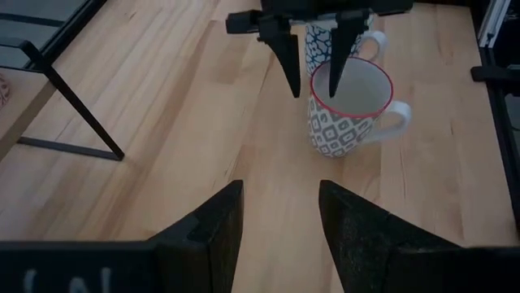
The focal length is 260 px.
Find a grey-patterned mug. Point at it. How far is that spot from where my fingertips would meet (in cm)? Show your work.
Where the fingertips would meet: at (286, 194), depth ≈ 11.0 cm
Grey-patterned mug: at (366, 76), depth ≈ 29.5 cm
Ahead = object depth - fingertip depth = 29.5 - 11.0 = 18.5 cm
Right of the fingertips ≈ 10.7 cm
Down from the fingertips ≈ -10.0 cm
Straight-line distance = √(ahead² + right² + down²) = √(18.5² + 10.7² + (-10.0)²) = 23.6 cm
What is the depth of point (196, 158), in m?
0.36
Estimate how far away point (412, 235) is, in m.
0.06
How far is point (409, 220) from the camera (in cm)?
30.7
